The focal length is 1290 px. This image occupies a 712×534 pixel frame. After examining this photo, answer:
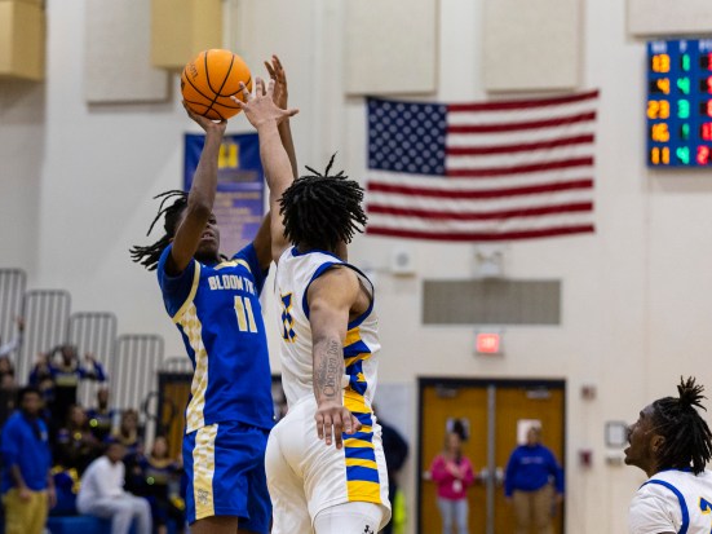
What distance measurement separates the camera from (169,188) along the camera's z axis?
18.0 m

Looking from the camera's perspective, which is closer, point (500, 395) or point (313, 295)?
point (313, 295)

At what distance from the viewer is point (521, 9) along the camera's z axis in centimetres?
1681

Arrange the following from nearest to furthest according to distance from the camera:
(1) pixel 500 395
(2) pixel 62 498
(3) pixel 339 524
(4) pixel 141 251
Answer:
1. (3) pixel 339 524
2. (4) pixel 141 251
3. (2) pixel 62 498
4. (1) pixel 500 395

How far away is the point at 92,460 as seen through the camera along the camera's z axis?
14.5m

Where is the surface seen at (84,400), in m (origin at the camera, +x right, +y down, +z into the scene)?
(-3.76, 1.84, 17.96)

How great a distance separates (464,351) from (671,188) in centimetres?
338

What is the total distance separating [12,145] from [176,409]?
15.5 ft

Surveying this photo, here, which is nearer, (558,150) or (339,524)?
(339,524)

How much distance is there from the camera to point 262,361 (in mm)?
5465

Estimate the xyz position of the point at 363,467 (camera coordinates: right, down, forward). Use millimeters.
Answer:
(26, 670, 4324)

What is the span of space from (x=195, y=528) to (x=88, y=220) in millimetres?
13541

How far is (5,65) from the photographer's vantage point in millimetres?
18052

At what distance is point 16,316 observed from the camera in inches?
715

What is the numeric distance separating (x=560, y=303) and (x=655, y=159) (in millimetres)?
2215

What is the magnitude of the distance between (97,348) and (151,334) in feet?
2.74

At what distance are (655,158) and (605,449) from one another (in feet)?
12.2

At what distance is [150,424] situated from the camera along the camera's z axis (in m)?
17.8

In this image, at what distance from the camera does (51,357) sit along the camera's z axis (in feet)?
53.4

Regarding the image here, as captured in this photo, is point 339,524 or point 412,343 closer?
point 339,524

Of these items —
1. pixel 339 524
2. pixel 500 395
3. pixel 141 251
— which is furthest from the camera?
pixel 500 395

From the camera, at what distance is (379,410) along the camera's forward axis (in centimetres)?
1726

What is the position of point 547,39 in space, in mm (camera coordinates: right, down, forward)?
(2471, -2938, 16678)
